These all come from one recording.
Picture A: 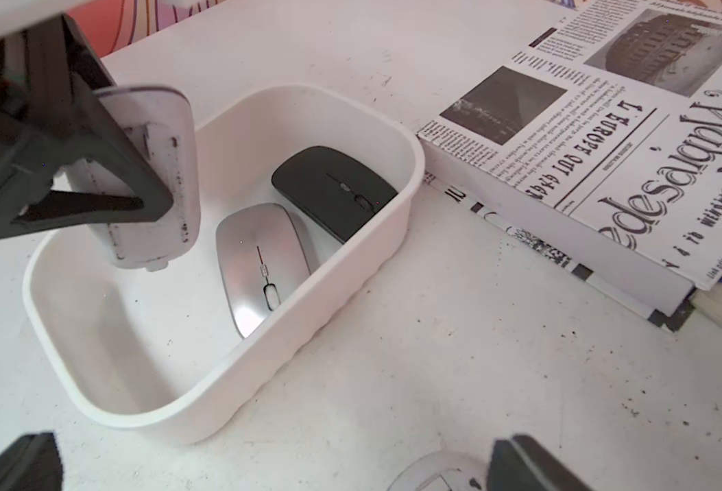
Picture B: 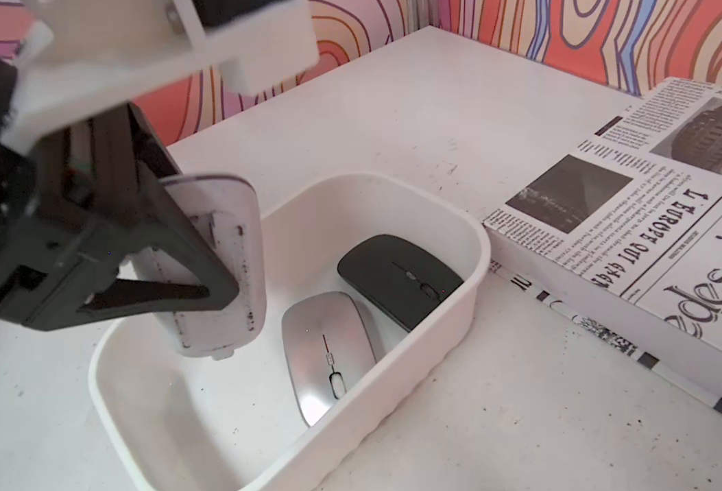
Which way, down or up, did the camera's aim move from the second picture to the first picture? down
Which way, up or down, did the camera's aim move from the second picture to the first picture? down
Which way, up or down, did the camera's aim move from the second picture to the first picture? down
